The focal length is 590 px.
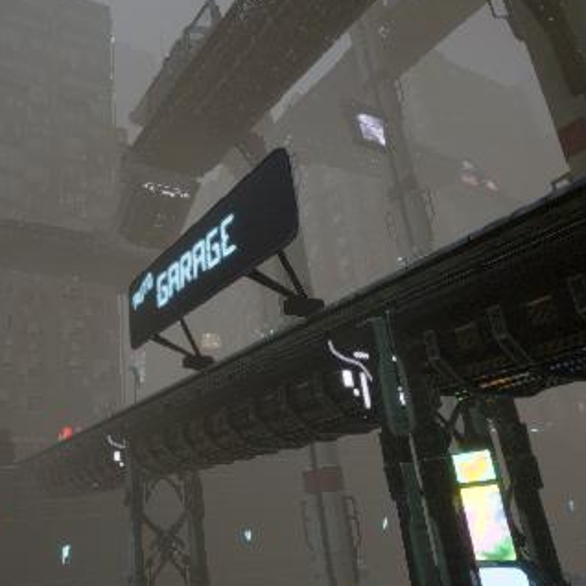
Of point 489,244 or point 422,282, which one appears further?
point 422,282

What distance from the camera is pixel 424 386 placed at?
1203 cm

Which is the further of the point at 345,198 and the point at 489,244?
the point at 345,198

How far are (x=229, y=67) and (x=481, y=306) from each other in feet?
73.9

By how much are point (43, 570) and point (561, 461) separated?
49925 mm

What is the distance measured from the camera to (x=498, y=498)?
34.7 ft

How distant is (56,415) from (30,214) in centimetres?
1792

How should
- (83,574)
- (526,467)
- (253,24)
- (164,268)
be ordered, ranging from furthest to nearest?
(83,574) > (253,24) > (164,268) > (526,467)

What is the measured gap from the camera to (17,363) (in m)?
41.9

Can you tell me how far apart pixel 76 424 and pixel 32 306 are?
10307mm

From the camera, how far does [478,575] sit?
1068 cm

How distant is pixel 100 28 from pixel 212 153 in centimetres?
3576

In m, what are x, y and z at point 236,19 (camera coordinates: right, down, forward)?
(-2.75, -12.78, 27.28)

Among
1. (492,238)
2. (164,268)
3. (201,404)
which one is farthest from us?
(201,404)

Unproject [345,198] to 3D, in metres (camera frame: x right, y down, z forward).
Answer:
(5.87, -11.70, 74.41)

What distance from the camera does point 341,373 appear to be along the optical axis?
13075mm

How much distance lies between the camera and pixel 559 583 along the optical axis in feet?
40.5

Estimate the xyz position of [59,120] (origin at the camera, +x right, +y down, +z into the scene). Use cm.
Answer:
(-2178, -1611, 5183)

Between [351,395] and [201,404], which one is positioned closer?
[351,395]

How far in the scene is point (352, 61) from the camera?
4862 centimetres

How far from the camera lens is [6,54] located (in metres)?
52.8

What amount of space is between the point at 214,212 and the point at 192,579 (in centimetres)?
1590

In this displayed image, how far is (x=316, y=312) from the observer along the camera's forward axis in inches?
488
